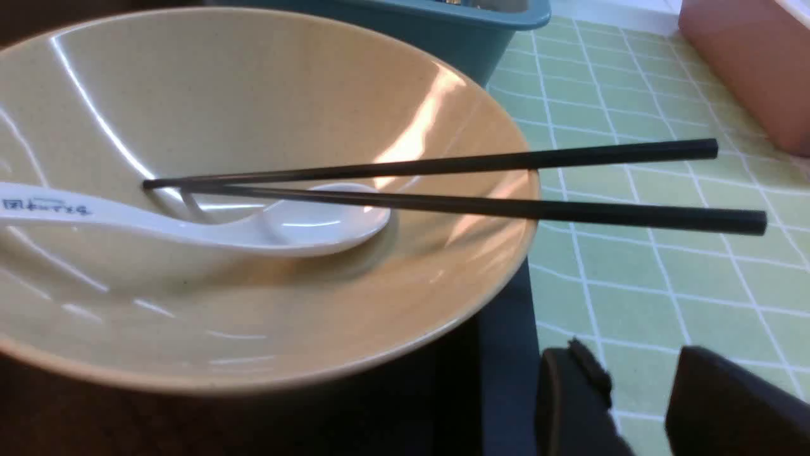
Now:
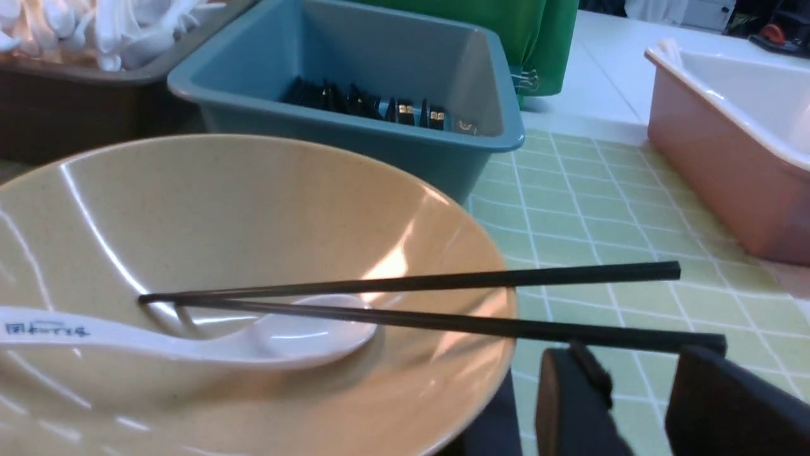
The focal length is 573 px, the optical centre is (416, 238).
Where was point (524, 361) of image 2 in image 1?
[540, 254]
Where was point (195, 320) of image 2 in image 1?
[202, 207]
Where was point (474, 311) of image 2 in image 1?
[494, 193]
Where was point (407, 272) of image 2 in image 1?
[422, 155]
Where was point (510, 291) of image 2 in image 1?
[532, 173]
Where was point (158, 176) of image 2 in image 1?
[155, 52]
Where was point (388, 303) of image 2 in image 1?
[403, 186]
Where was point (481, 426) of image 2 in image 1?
[497, 312]
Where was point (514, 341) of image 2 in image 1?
[535, 224]
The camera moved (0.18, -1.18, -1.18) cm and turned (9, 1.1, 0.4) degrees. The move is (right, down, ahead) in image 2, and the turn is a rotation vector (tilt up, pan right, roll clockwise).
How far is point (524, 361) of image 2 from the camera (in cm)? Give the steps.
Same point in image 1: (540, 254)
Lens distortion: small
Without the rotation = (540, 254) rotated by (-9, -1.1, -0.4) degrees = (531, 344)
Disparity in y = 344 - 361 = -17 px
Pixels from centre = 344 - 238 = 106 px
Depth = (focal length * move down - pixels from centre * move ahead) / disparity = (573 * (-1.18) - 106 * (-1.18)) / (-17) = (-676.14 - (-125.08)) / (-17) = -551.06 / (-17) = 32.4 cm
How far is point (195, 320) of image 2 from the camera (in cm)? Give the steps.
Same point in image 1: (202, 207)
Lens distortion: small
Without the rotation = (202, 207) rotated by (-9, -1.1, -0.4) degrees = (189, 299)
Disparity in y = 299 - 320 = -21 px
Pixels from centre = 299 - 238 = 61 px
Depth = (focal length * move down - pixels from centre * move ahead) / disparity = (573 * (-1.18) - 61 * (-1.18)) / (-21) = (-676.14 - (-71.98)) / (-21) = -604.16 / (-21) = 28.8 cm
